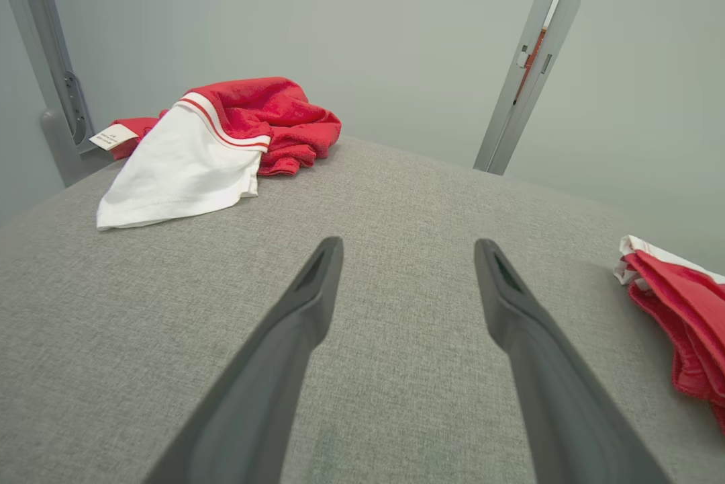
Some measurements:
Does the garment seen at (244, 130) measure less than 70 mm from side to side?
No.
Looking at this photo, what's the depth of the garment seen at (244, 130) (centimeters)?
The camera is 29.9 cm from the garment seen at (244, 130).
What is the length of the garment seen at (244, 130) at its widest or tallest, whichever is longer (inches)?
It's about 8.5 in long.
